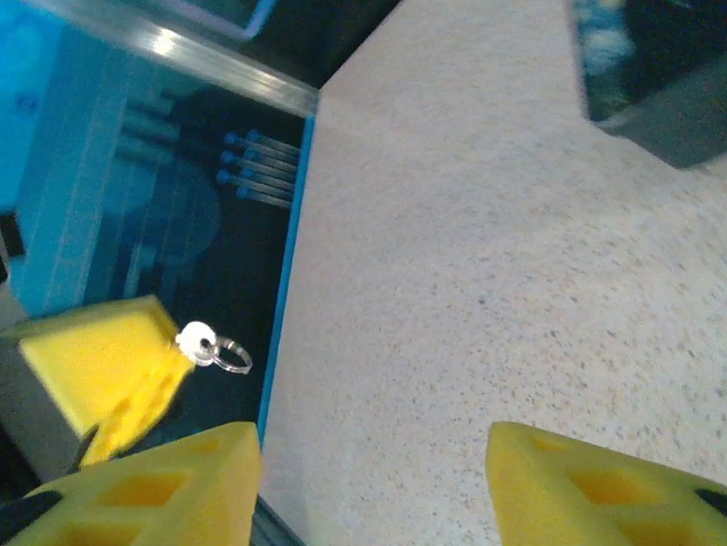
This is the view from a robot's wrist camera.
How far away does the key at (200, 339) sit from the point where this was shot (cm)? 14.5 centimetres
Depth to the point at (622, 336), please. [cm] 25.3 centimetres
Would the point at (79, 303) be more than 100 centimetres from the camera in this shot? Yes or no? no
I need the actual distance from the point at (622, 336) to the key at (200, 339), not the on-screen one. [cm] 22.9 centimetres
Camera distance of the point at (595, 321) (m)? 0.269 metres
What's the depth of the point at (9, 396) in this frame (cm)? 14.3 centimetres
